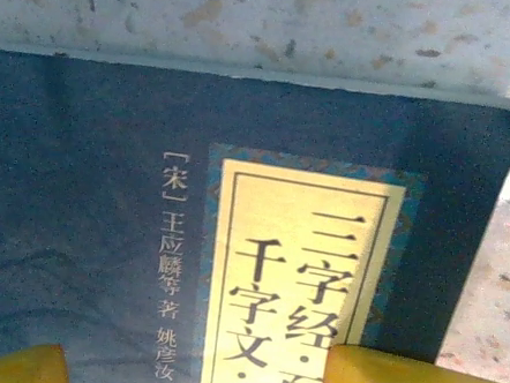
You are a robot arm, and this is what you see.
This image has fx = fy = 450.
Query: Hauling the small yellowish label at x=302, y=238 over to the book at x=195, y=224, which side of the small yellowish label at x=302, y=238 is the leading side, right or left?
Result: Left
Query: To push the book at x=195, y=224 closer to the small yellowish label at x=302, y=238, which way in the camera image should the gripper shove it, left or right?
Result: Right
